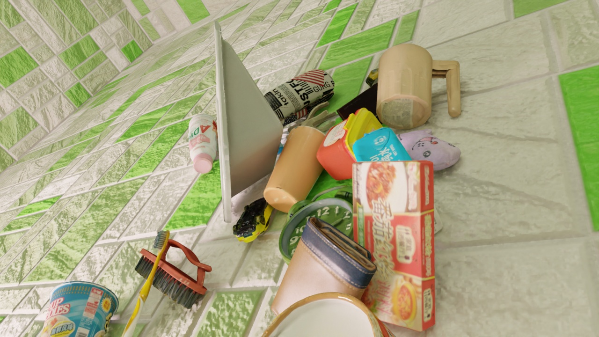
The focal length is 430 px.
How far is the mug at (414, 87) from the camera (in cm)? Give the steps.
Edge pixels: (409, 43), (409, 129)
Real span ≈ 13.1 cm
Span in the image = 129 - 43 = 86 px
Depth = focal length × real span / span in the image = 430 × 13.1 / 86 = 65.5 cm
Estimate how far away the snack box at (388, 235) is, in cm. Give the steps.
Edge pixels: (393, 161), (395, 325)
Real span ≈ 15.6 cm
Span in the image = √((395 - 393)² + (325 - 161)²) = 164 px
Depth = focal length × real span / span in the image = 430 × 15.6 / 164 = 40.9 cm
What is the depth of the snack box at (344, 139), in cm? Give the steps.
Edge pixels: (366, 108), (328, 173)
Real span ≈ 11.0 cm
Span in the image = √((366 - 328)² + (173 - 108)²) = 75 px
Depth = focal length × real span / span in the image = 430 × 11.0 / 75 = 63.1 cm
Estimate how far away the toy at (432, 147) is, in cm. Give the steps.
Edge pixels: (399, 133), (450, 167)
Real span ≈ 8.0 cm
Span in the image = √((450 - 399)² + (167 - 133)²) = 61 px
Depth = focal length × real span / span in the image = 430 × 8.0 / 61 = 56.4 cm
